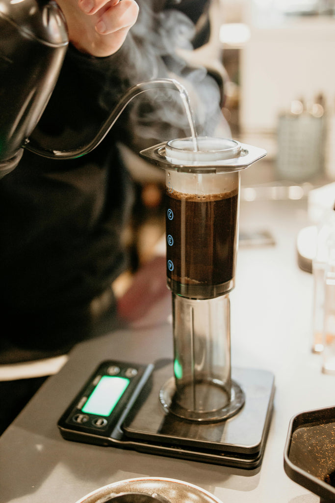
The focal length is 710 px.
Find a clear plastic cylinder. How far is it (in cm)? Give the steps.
Location: (202, 288)
Edge pixels: (200, 420), (202, 151)
Span in pixels = sqrt((202 - 200)^2 + (420 - 151)^2) = 269 px
Physical span ≈ 22.8 cm
Distance = focal length * physical span / span in pixels = 710 * 22.8 / 269 = 60.2 cm
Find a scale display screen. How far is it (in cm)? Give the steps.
Location: (106, 395)
Edge pixels: (88, 413), (123, 377)
Span in pixels = sqrt((123 - 88)^2 + (413 - 377)^2) = 50 px
Physical span ≈ 4.7 cm
Distance = focal length * physical span / span in pixels = 710 * 4.7 / 50 = 66.7 cm
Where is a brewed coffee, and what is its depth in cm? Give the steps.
Location: (201, 242)
Edge pixels: (199, 297), (202, 195)
Span in pixels = sqrt((202 - 199)^2 + (297 - 195)^2) = 102 px
Physical span ≈ 8.5 cm
Distance = focal length * physical span / span in pixels = 710 * 8.5 / 102 = 59.2 cm
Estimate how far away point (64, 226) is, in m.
0.86
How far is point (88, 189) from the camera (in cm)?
86.5
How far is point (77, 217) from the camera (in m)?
0.87
